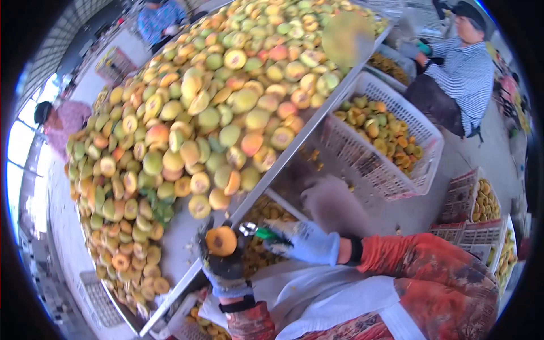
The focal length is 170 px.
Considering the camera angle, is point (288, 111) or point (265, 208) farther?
point (265, 208)

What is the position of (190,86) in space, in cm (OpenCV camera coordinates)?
(-22.3, -23.3, 38.1)

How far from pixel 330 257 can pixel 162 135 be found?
0.49 meters

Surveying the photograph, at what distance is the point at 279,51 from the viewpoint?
482 millimetres

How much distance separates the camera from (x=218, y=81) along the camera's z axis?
44.7cm

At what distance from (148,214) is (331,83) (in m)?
0.68

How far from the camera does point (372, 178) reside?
2.452ft

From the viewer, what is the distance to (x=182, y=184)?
18.04 inches

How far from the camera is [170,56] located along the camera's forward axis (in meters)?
0.50

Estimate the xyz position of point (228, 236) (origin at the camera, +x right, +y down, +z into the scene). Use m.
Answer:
(-0.085, 0.117, 0.305)

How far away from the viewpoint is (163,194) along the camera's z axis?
439 mm

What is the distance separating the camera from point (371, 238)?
0.27 meters

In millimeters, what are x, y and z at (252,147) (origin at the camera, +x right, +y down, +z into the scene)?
(-53, -68, 432)

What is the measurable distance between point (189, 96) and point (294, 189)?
0.58 meters

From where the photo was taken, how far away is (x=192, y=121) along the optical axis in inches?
17.63

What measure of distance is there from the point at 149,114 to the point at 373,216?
1103 millimetres

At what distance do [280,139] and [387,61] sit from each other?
1016 mm

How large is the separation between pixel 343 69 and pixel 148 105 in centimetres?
64.0

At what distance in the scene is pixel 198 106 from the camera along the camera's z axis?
392 millimetres
